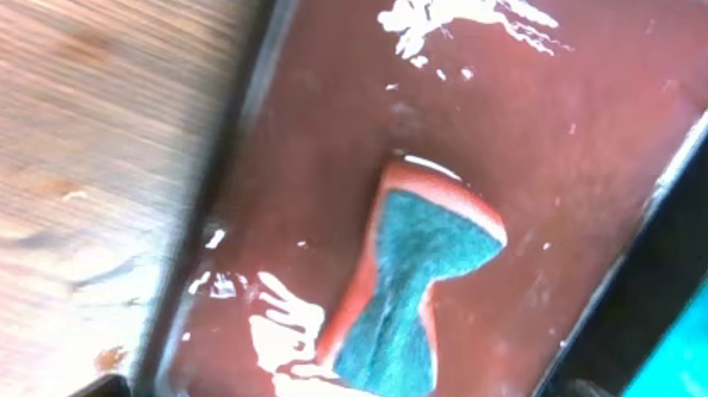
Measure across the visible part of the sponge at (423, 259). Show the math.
True span ~ 9.3 cm
Endpoints: (373, 393), (454, 181)
Apparent span = sqrt((454 - 373)**2 + (393 - 181)**2) = 227 px
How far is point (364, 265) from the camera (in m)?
0.227
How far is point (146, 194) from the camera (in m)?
0.229
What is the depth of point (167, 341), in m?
0.251
